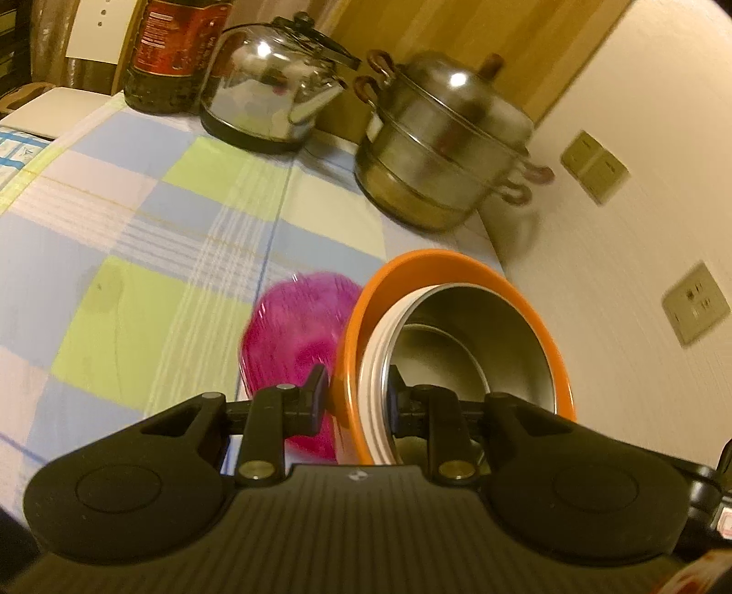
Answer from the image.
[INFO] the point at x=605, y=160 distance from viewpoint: 475 millimetres.
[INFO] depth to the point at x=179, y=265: 337 millimetres.
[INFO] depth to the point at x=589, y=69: 519 millimetres.
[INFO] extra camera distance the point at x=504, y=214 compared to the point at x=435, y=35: 196 millimetres.
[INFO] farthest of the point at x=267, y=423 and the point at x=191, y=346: The point at x=191, y=346.
